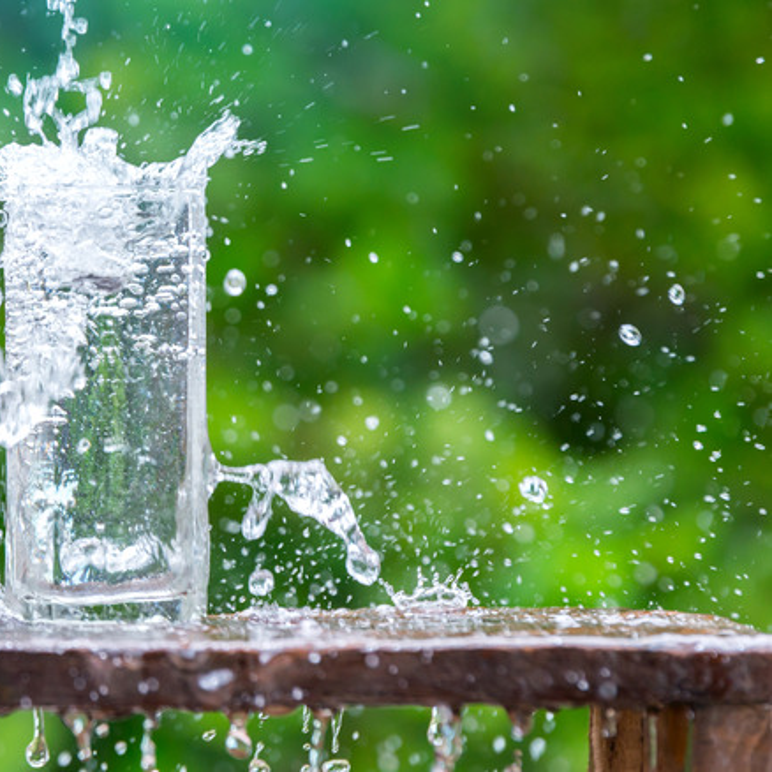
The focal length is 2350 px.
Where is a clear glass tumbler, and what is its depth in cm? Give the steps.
Position in the image: (115, 406)
Edge pixels: (108, 187), (111, 617)
Size in the image = √((111 − 108)² + (617 − 187)²) = 430 px
Physical size ≈ 14.0 cm
Distance = focal length × physical size / size in the image = 2350 × 14.0 / 430 = 76.5 cm
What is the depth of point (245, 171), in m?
1.089
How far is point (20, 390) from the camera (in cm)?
77.0
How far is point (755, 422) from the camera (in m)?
1.118
